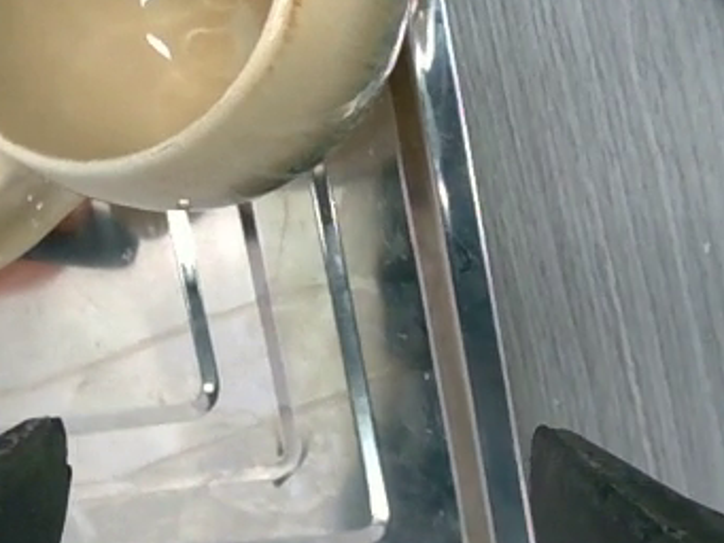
> What's the length of the vector from the point at (x=436, y=302) to the point at (x=480, y=160) (m)? Round it. Number only.
0.04
> please estimate depth for the point at (x=289, y=372)
Measure in m. Round it. Number only.
0.26
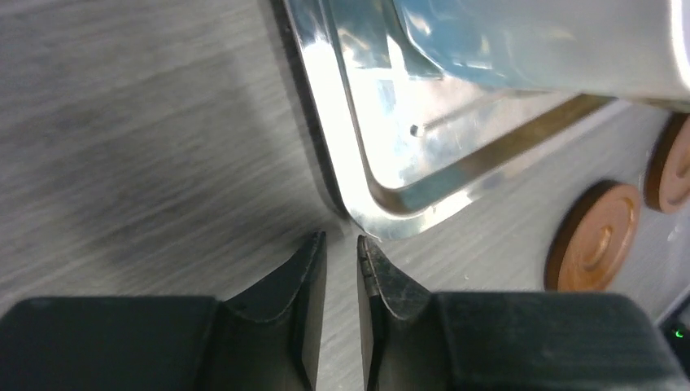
> What's the length of the vector from the point at (x=178, y=76) to the point at (x=671, y=236) (m)? Round it. Number only.
0.50
> please estimate depth for the point at (x=17, y=223)
Measure in m. Round it. Number only.
0.10
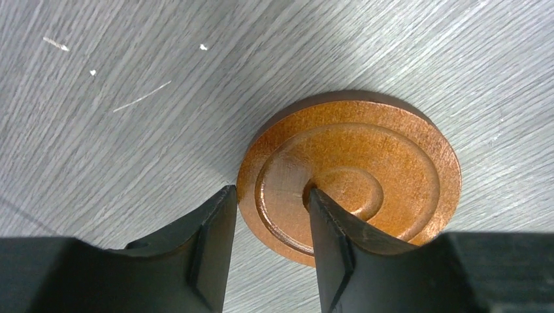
> What's the length of the vector from the point at (x=245, y=192) to the point at (x=164, y=173) (m)? Round it. Number only.
0.05
> please estimate depth for the point at (x=257, y=298)
Measure in m. Round it. Number only.
0.22
